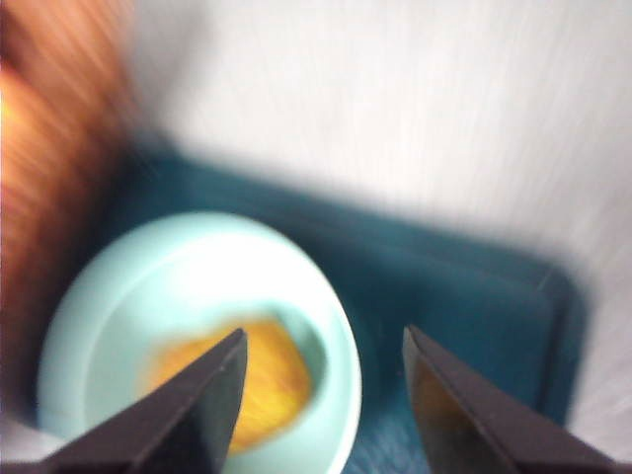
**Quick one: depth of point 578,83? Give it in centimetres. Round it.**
~26 cm

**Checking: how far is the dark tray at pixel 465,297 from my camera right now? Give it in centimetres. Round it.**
~23 cm

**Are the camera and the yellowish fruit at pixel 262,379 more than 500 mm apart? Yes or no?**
No

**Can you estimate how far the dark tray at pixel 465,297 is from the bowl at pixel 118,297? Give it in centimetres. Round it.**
~18 cm

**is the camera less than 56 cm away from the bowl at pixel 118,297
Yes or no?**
Yes

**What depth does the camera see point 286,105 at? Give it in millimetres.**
~290 mm

